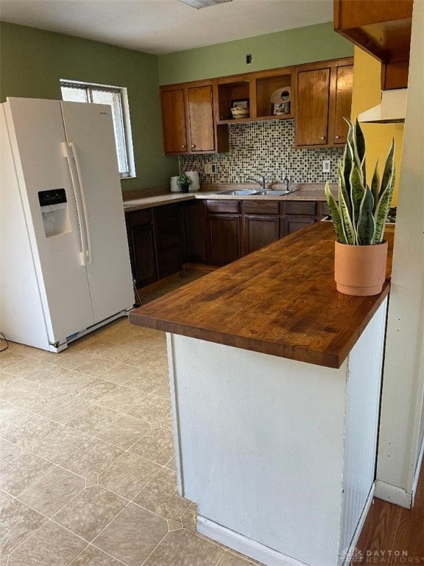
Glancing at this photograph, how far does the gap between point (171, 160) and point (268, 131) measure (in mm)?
1286

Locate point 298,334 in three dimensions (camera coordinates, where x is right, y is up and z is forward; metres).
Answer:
(0.22, -0.13, 1.07)

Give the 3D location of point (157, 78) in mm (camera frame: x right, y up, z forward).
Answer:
(-634, 2395, 4949)

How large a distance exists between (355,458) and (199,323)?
674 millimetres

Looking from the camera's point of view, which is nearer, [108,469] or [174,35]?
[108,469]

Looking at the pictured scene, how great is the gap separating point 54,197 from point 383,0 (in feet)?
7.76

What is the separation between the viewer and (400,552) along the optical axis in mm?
1473

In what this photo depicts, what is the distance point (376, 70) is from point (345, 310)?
6.96ft

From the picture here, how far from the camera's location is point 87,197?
10.5 ft

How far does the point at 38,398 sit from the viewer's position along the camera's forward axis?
2.57m

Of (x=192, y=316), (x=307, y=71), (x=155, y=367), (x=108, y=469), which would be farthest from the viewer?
(x=307, y=71)

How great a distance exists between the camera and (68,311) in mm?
3164

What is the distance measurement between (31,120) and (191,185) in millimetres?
2537

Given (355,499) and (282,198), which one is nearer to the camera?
(355,499)

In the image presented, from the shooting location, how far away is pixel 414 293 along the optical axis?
1.41 m

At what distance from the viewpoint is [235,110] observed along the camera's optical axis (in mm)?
4590

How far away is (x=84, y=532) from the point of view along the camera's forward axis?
1620 millimetres

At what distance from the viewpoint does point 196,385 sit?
1361 millimetres

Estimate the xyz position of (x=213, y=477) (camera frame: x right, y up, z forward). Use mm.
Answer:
(6, -667, 1451)

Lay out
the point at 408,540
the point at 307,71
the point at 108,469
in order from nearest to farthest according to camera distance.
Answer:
the point at 408,540, the point at 108,469, the point at 307,71

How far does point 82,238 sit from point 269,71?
266 cm

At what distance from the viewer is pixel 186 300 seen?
4.40 feet
